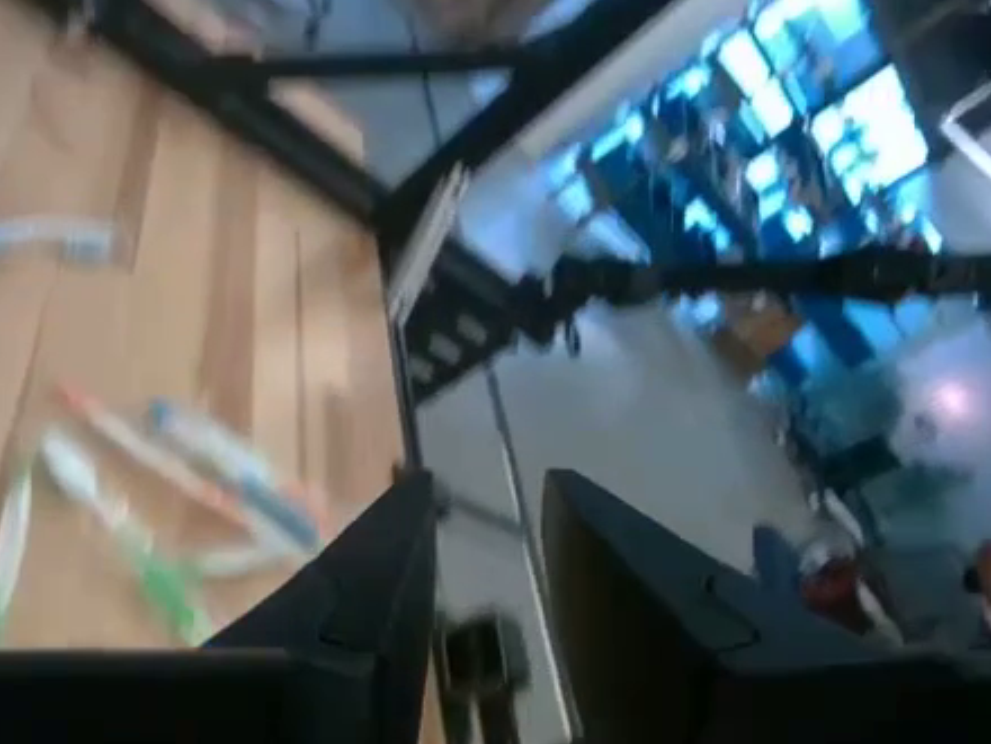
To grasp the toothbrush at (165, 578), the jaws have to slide left.
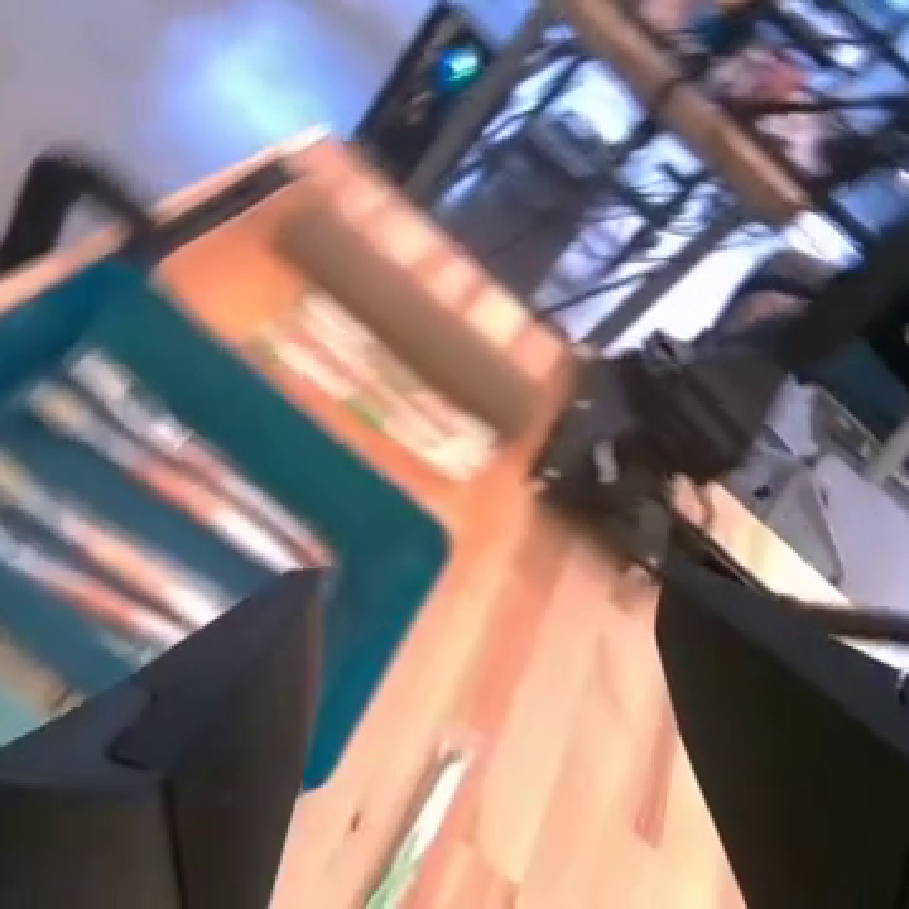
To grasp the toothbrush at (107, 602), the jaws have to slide left.
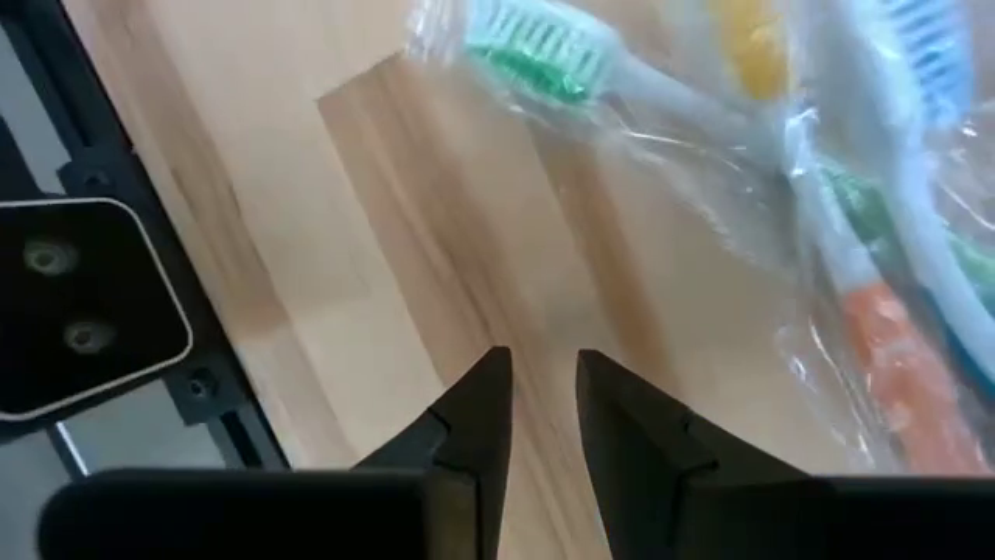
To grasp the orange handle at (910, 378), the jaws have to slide right.
